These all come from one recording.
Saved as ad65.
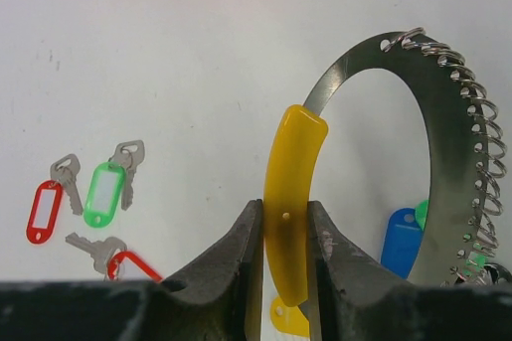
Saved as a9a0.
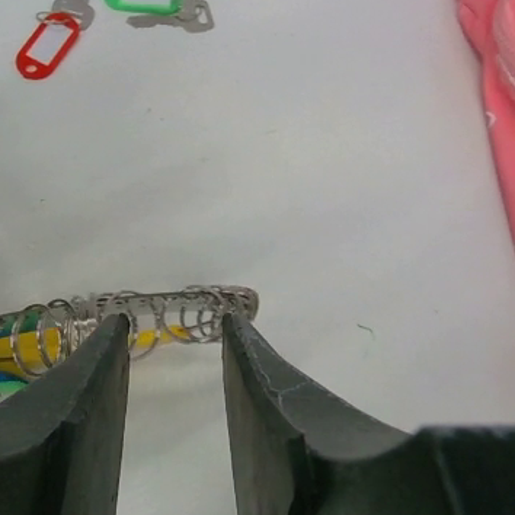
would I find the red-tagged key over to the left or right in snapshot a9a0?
left

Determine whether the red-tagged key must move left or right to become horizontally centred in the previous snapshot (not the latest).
right

